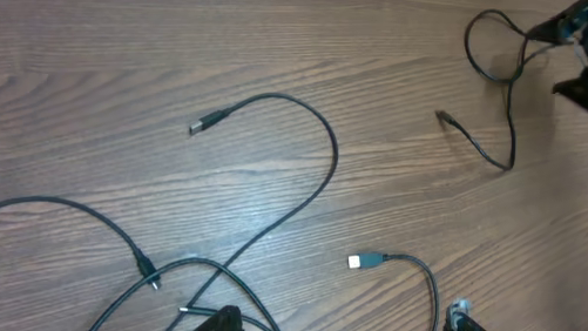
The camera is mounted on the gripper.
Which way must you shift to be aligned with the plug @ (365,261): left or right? Looks like right.
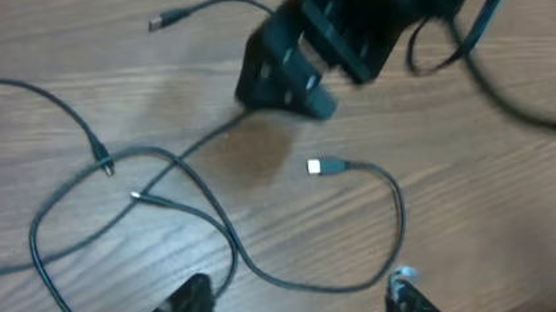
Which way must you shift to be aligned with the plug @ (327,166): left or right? Looks like right.
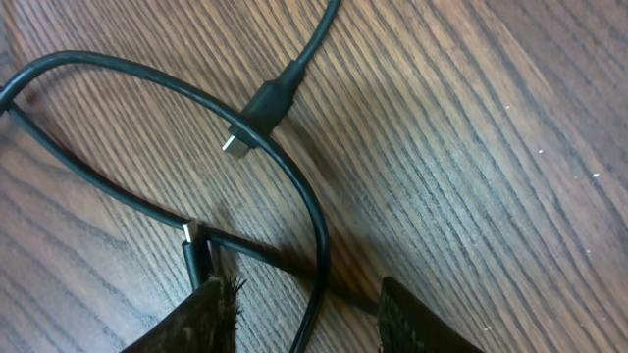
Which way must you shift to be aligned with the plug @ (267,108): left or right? Looks like left.
